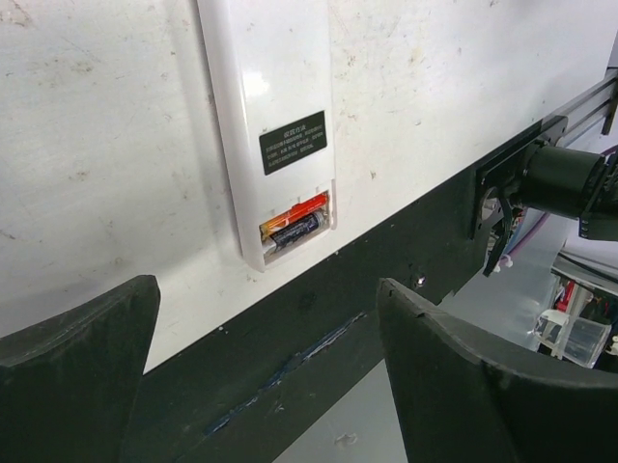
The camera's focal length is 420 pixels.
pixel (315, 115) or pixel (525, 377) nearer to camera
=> pixel (525, 377)
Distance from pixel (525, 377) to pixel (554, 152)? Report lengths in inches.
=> 16
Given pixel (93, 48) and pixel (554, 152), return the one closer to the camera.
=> pixel (93, 48)
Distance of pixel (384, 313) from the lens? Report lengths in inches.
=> 5
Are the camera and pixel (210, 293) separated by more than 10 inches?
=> no
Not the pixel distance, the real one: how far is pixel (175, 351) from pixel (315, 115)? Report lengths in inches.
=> 5
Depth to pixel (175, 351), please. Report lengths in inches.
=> 7
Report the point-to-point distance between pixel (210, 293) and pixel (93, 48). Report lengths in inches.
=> 4
